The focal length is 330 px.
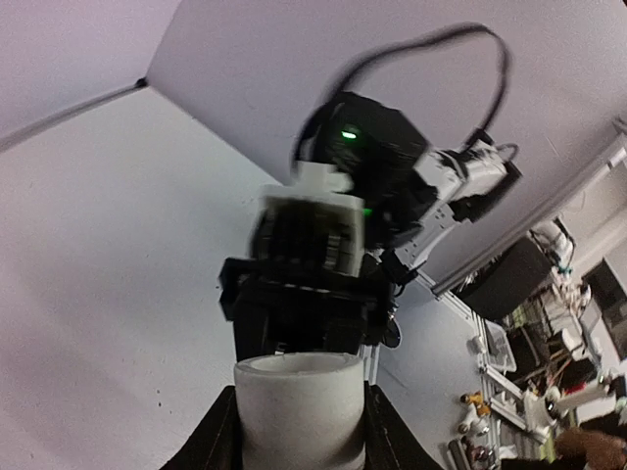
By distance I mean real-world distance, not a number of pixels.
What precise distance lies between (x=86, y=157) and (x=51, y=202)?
13.2 cm

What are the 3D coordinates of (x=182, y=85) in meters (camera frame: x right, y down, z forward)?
(-0.328, -0.383, 0.794)

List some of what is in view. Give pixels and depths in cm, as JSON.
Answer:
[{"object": "short white cylinder fitting", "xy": [299, 406], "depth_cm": 6.6}]

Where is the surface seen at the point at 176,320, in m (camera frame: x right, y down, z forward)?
(-0.189, 0.134, 0.453)

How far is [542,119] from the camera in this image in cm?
62.3

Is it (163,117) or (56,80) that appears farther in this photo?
(163,117)

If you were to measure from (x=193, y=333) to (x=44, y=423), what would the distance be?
0.828ft

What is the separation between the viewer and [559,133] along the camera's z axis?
2.044ft

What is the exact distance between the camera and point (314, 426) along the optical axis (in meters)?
0.065

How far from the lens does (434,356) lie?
76.0 centimetres

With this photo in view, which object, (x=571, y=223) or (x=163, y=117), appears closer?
(x=163, y=117)

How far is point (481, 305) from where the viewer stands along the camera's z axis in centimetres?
143.5

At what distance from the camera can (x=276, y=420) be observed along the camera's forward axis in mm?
66

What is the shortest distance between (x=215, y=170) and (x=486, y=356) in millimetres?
976

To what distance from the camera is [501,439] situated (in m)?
0.672

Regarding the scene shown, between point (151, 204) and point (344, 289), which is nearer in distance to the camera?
point (344, 289)

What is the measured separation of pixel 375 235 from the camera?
0.930 ft

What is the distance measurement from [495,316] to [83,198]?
5.901 feet
